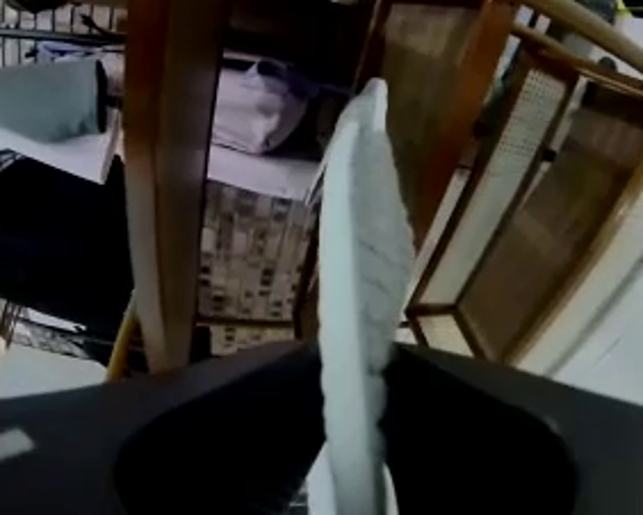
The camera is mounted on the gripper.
The point at 217,208 is how far from the camera? [mm] Roughly is fine. Spell it out.
Answer:
One thousand one hundred twenty-three millimetres
For this image, determine the depth of the brown wooden two-shelf cart near 174,112. [mm] Roughly is fine. Spell it out.
Answer:
Two hundred twenty-two millimetres
Please tell me the depth of the point at 507,35 as seen from the camera. [mm] Roughly is fine. Spell it out.
Answer:
One hundred seventy-two millimetres
Give me the range from the camera to the point at 422,69. [mm] Roughly is fine. Spell it out.
Answer:
Two hundred eighty-eight millimetres
Estimate the distance that separates the brown wooden two-shelf cart near 174,112 and the point at 523,87. [mm] Roughly is fine. Spell it out.
Answer:
Five hundred seventy-eight millimetres
